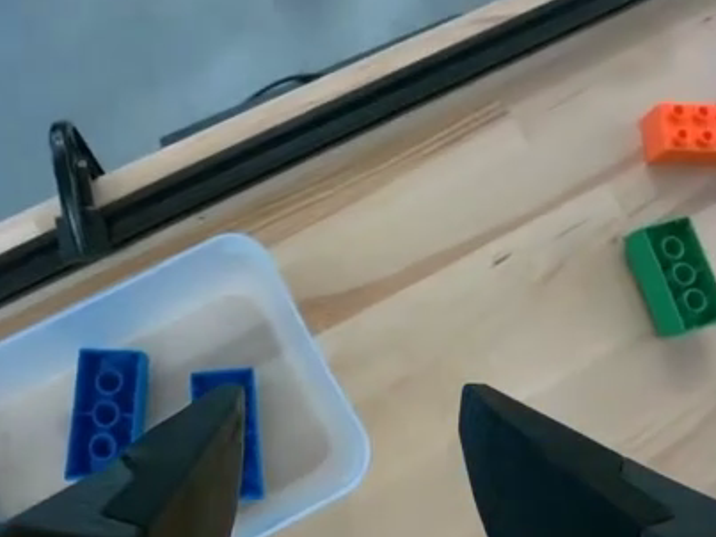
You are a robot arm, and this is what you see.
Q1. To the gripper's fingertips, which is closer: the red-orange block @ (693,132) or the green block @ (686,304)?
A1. The green block.

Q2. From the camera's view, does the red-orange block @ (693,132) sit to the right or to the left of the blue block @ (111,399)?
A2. Right.

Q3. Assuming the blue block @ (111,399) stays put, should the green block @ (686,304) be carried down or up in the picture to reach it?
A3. Down.

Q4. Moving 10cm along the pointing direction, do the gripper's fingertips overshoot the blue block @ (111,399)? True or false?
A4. False.

